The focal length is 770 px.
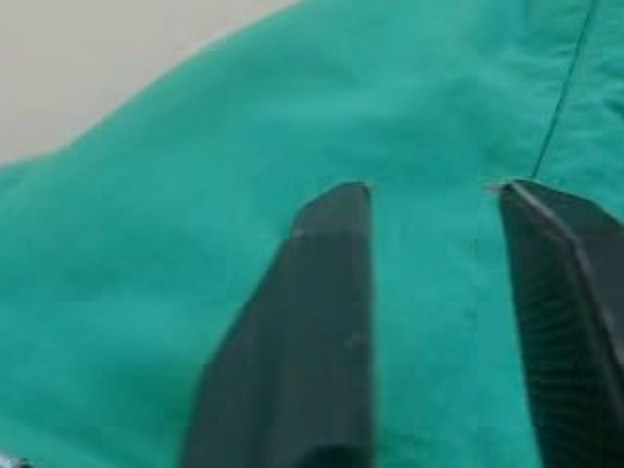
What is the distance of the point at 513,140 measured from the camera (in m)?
0.176

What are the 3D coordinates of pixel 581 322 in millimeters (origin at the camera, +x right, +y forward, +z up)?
(24, 68, -8)

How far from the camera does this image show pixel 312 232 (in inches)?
3.05

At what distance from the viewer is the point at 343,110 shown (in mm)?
171

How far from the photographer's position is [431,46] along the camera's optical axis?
0.193m

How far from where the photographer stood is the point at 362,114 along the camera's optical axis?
0.172m

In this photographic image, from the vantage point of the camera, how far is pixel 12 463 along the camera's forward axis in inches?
4.59

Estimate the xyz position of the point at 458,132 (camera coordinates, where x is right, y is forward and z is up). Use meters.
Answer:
(0.034, 0.175, 0.024)

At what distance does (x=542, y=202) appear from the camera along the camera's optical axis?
0.085 metres

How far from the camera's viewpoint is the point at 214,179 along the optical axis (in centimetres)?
15.2

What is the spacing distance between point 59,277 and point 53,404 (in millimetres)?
22

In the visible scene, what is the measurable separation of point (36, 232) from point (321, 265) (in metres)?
0.083

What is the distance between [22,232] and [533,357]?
94 mm

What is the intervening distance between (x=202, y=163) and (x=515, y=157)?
71 mm

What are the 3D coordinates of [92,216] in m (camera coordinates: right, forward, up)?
(-0.039, 0.140, 0.003)

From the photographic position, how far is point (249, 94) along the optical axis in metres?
0.166

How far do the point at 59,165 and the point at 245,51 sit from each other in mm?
50
